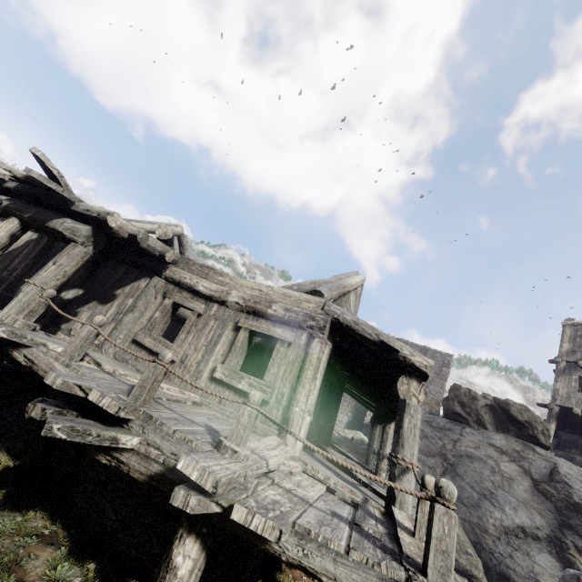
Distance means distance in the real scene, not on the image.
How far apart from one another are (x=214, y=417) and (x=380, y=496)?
3.68 meters

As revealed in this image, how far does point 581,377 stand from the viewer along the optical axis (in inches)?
649

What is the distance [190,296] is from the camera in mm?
7461

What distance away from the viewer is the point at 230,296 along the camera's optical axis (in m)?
6.99

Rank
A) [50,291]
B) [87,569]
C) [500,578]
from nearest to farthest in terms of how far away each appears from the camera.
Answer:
[87,569], [50,291], [500,578]

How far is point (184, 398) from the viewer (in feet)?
17.7

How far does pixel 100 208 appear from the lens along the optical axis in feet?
19.3

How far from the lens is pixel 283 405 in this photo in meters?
5.64

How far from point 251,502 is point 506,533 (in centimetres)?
1268

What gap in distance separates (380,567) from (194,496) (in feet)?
5.69

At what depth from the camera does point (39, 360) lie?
432 centimetres

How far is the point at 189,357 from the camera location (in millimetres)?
6527

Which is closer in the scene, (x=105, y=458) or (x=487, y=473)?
(x=105, y=458)

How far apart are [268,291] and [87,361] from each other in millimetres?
3739

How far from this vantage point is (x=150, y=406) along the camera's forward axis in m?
4.03

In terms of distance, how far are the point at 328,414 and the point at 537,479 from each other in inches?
357

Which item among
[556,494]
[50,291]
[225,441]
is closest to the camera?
[225,441]

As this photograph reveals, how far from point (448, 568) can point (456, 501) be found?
490 inches

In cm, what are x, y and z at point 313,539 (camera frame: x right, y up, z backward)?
(21, -234, -274)

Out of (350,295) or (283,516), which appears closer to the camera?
(283,516)

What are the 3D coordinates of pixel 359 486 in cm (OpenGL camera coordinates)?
(138, -394, -585)

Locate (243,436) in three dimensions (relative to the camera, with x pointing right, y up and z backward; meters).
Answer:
(-0.57, -1.74, -3.49)

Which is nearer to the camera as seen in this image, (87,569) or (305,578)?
(87,569)
